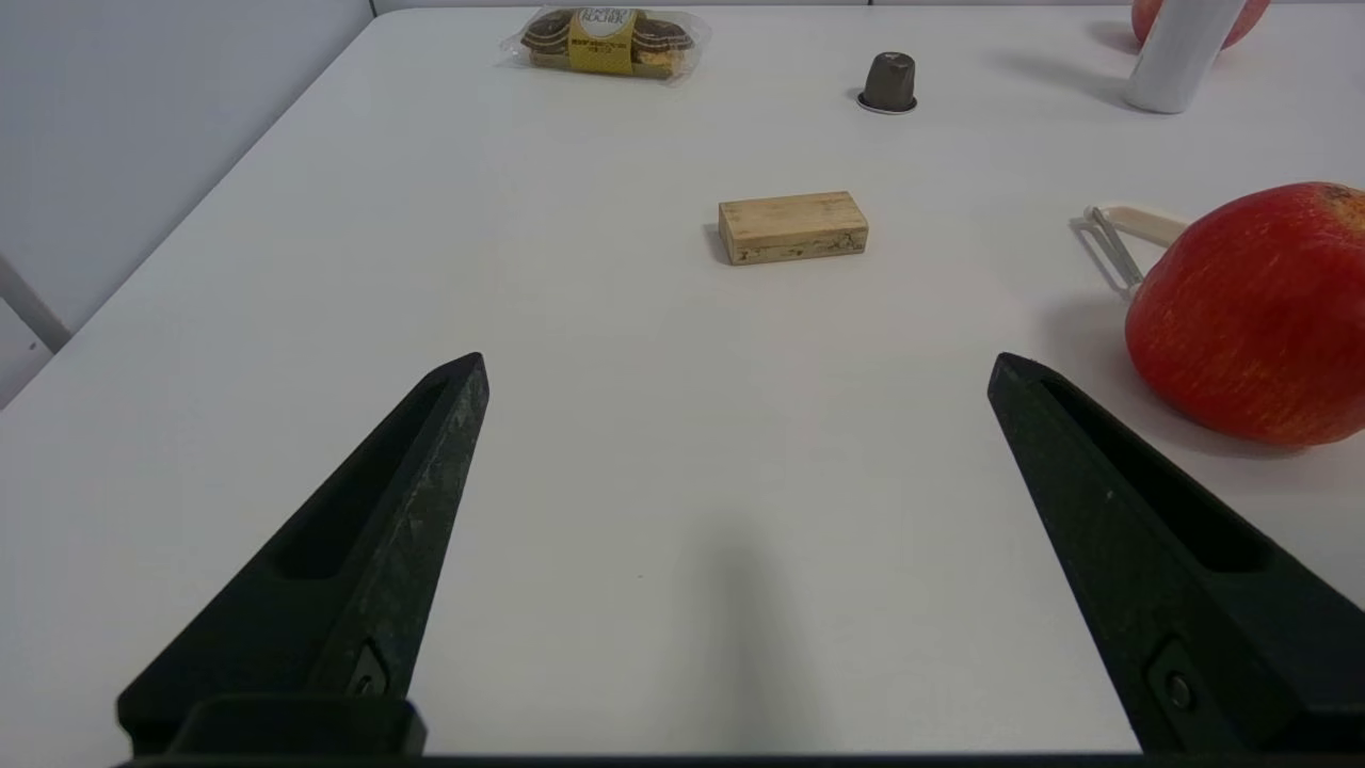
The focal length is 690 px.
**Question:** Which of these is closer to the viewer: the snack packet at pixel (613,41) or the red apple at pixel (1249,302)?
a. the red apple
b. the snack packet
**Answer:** a.

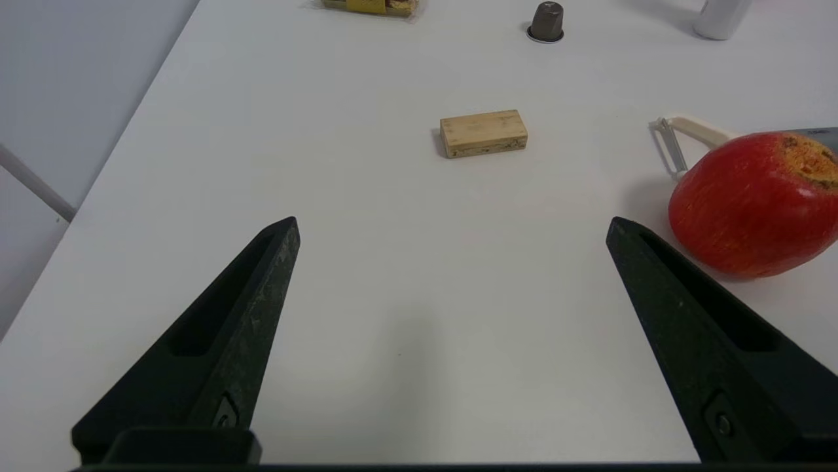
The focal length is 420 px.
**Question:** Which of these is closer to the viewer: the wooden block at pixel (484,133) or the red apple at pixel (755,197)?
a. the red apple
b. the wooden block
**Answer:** a.

